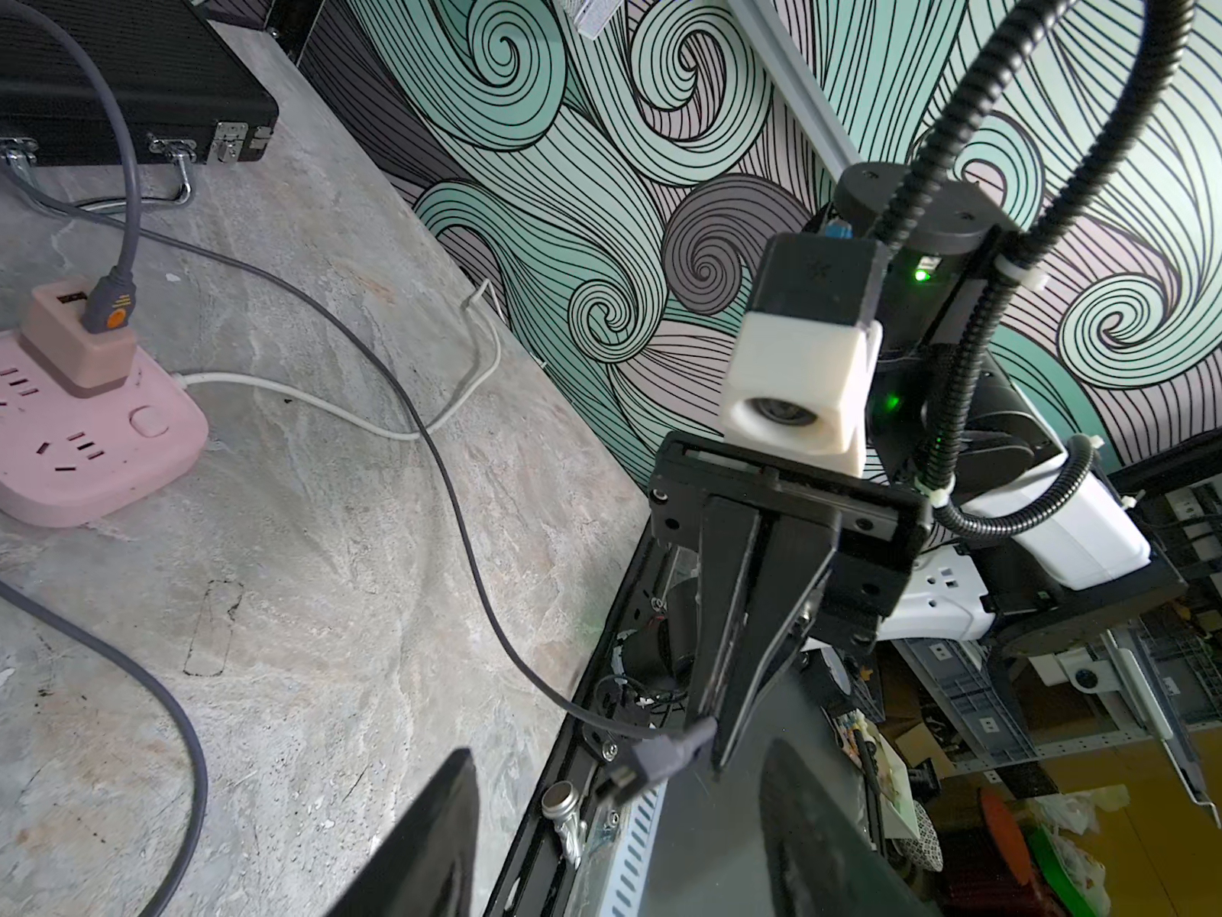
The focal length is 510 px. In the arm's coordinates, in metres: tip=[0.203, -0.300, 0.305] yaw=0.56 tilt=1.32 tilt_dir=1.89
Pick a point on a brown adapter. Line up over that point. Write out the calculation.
Brown adapter: pixel (74, 341)
Where the gripper would land: (207, 900)
Gap right in the picture ≈ -0.173 m
Gap up in the picture ≈ 0.195 m
Picture right, in the arm's axes = (cos(yaw), sin(yaw)) = (cos(0.56), sin(0.56)) = (0.847, 0.531)
Picture up, in the arm's axes = (-sin(yaw), cos(yaw)) = (-0.531, 0.847)
Move = gap right × picture right + gap up × picture up = -0.173 × (0.847, 0.531) + 0.195 × (-0.531, 0.847) = (-0.250, 0.073) m
Goal = tip + move = (0.203, -0.300) + (-0.250, 0.073) = (-0.047, -0.227) m
Length of the move = √((-0.250)² + 0.073²) = 0.260 m
Already lined up (within 0.02 m)? 0.260 ≥ 0.02, so no
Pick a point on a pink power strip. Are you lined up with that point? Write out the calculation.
Pink power strip: pixel (56, 459)
Where the gripper would land: (207, 900)
Gap right in the picture ≈ -0.155 m
Gap up in the picture ≈ 0.158 m
Picture right, in the arm's axes = (cos(yaw), sin(yaw)) = (cos(0.56), sin(0.56)) = (0.847, 0.531)
Picture up, in the arm's axes = (-sin(yaw), cos(yaw)) = (-0.531, 0.847)
Move = gap right × picture right + gap up × picture up = -0.155 × (0.847, 0.531) + 0.158 × (-0.531, 0.847) = (-0.215, 0.052) m
Goal = tip + move = (0.203, -0.300) + (-0.215, 0.052) = (-0.012, -0.248) m
Length of the move = √((-0.215)² + 0.052²) = 0.221 m
Lined up (within 0.02 m)? 0.221 ≥ 0.02, so no
